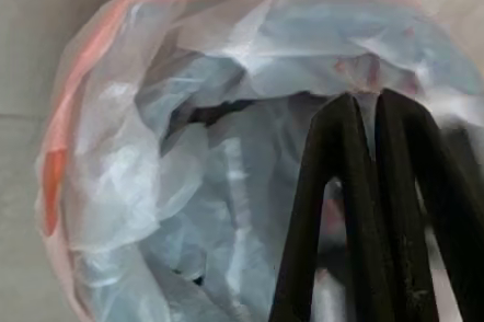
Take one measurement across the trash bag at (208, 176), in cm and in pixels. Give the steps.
Real size ~ 22.9 cm
Edge pixels: (69, 301), (407, 0)
Size in the image = sqrt((407 - 69)**2 + (301 - 0)**2) = 453 px
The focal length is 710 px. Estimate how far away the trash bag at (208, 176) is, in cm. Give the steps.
Depth = focal length * real size / size in the image = 710 * 22.9 / 453 = 35.9 cm
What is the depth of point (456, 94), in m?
0.361
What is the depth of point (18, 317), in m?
0.649
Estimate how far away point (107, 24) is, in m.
0.338
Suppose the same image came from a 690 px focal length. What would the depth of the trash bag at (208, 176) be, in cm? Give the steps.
Depth = focal length * real size / size in the image = 690 * 22.9 / 453 = 34.9 cm
